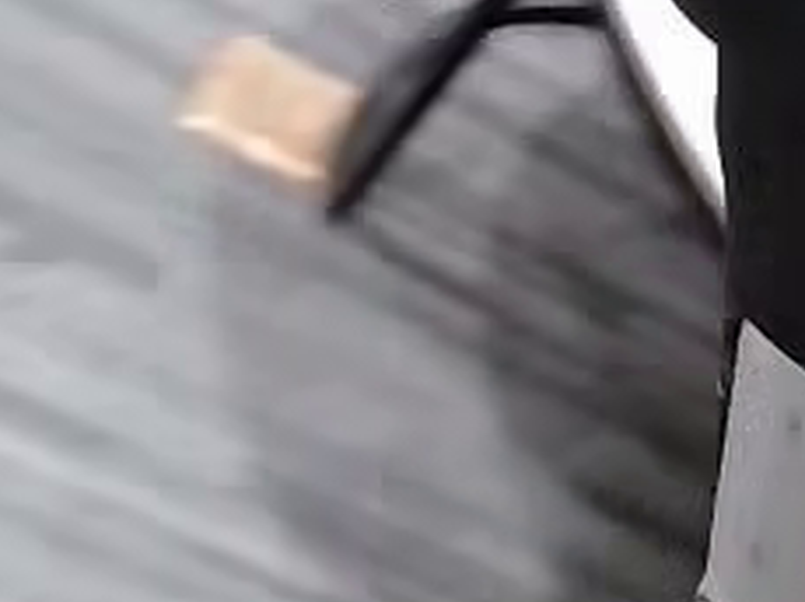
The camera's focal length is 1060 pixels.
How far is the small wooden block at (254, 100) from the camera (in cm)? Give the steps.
Physical size: about 12.1 cm
Endpoints: (202, 74), (336, 141)
Size in the image = sqrt((336 - 202)^2 + (141 - 74)^2) = 150 px
Distance = focal length * physical size / size in the image = 1060 * 12.1 / 150 = 85.5 cm
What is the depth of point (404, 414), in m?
0.799
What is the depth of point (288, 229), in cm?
83.1
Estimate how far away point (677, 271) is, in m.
1.034
